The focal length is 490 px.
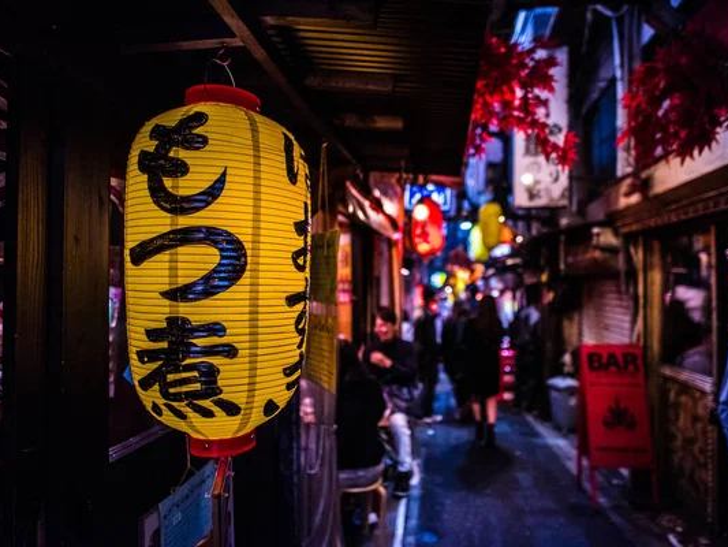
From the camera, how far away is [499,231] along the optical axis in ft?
37.2

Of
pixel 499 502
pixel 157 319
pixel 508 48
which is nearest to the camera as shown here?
pixel 157 319

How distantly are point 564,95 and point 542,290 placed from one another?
687 centimetres

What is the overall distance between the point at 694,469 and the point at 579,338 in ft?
21.1

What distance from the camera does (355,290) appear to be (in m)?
9.12

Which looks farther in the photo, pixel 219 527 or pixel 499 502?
pixel 499 502

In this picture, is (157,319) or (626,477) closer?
(157,319)

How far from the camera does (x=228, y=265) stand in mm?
2346

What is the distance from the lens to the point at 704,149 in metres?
5.69

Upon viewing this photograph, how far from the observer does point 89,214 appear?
276 cm

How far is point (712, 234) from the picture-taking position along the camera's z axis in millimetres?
6711

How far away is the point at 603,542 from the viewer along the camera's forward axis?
243 inches

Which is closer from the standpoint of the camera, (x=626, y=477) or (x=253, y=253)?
(x=253, y=253)

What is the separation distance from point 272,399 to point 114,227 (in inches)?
75.4

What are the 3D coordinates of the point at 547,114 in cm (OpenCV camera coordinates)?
(402, -349, 1066)

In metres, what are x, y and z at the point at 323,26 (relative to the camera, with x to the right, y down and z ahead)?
(-0.27, -1.61, 3.24)

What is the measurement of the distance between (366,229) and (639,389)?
18.4ft

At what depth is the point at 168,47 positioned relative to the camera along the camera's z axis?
117 inches

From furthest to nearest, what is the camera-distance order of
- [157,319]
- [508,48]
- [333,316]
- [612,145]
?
[612,145], [508,48], [333,316], [157,319]

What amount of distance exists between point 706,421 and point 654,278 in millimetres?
2626

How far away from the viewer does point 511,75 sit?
6206mm

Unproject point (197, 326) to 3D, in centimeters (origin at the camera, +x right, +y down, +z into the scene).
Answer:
(-77, 24, 232)

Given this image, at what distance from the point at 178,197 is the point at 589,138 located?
12.7m
